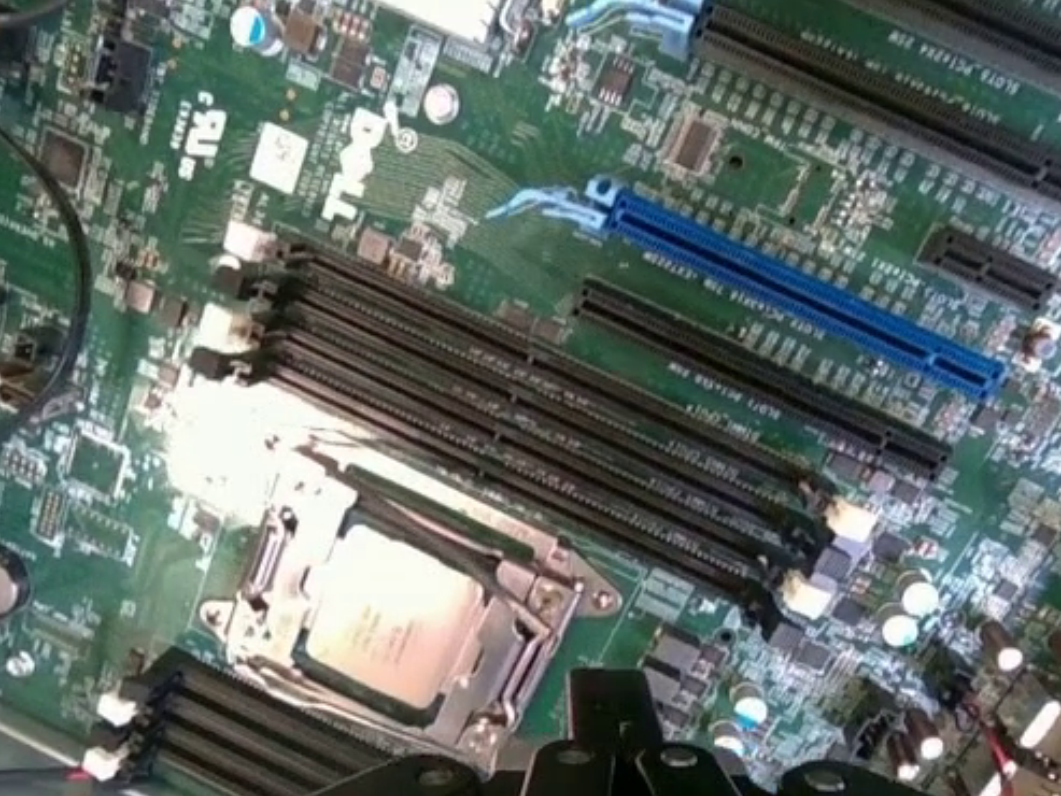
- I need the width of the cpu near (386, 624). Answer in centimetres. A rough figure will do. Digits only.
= 4
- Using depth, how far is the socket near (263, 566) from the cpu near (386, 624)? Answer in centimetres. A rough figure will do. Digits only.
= 4
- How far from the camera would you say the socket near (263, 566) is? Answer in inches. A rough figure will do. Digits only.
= 9
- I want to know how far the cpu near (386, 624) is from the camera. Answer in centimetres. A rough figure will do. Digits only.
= 22
